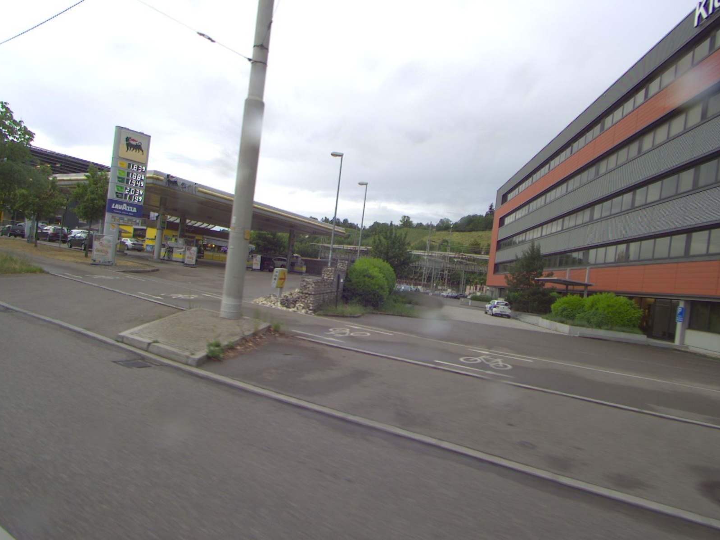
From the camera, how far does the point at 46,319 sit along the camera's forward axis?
876 cm

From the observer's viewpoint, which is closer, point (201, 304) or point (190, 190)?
point (201, 304)

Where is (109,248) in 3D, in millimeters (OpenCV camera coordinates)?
(-12781, -1042, 22396)

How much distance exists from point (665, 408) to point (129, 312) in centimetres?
1113

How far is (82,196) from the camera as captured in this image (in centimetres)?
2633

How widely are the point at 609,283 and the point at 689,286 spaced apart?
978cm

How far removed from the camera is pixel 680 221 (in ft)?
91.5

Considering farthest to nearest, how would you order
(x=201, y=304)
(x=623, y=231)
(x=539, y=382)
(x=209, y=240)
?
(x=209, y=240) > (x=623, y=231) > (x=201, y=304) > (x=539, y=382)

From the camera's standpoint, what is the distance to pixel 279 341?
29.9 ft

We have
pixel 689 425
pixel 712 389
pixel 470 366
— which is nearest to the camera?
pixel 689 425

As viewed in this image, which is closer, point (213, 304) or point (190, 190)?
point (213, 304)

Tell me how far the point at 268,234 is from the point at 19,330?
5584cm

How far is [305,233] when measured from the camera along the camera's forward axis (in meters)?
55.6

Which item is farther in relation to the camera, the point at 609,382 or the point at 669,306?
the point at 669,306

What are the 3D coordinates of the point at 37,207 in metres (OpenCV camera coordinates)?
(-22.18, -4.15, 30.15)

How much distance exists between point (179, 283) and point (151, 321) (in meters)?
10.4

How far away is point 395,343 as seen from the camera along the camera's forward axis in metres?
10.4

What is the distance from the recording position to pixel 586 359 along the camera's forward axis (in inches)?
480

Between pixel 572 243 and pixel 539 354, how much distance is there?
37.5 m

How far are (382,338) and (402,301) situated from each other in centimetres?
1719

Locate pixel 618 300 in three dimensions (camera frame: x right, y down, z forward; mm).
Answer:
(17723, 2020, 30720)

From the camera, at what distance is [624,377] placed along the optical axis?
9.33 m

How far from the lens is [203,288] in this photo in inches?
733
